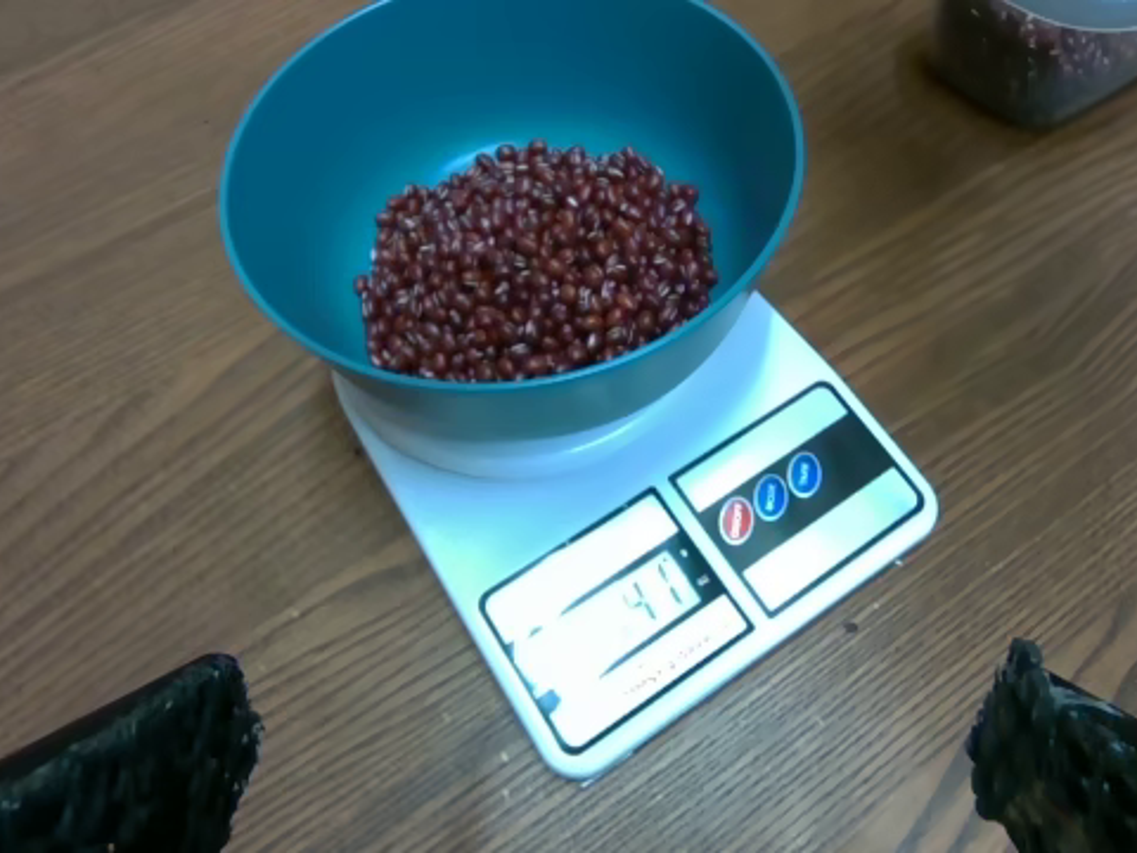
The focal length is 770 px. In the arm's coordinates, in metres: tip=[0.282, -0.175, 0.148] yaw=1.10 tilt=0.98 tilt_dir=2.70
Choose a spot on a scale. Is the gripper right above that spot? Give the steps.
Scale: pixel (676, 569)
Spot straight below the gripper: (648, 803)
Offset right in the picture: about 0.009 m
Offset up in the picture: about 0.065 m
Picture right, in the arm's axes = (cos(yaw), sin(yaw)) = (cos(1.10), sin(1.10)) = (0.454, 0.891)
Picture up, in the arm's axes = (-sin(yaw), cos(yaw)) = (-0.891, 0.454)
Move = offset right * picture right + offset up * picture up = 0.009 * (0.454, 0.891) + 0.065 * (-0.891, 0.454) = (-0.054, 0.038) m
Target = tip + move = (0.282, -0.175) + (-0.054, 0.038) = (0.228, -0.137) m
Distance to move = sqrt((-0.054)^2 + 0.038^2) = 0.066 m
Lined up (within 0.02 m)? 0.066 >= 0.02, so no
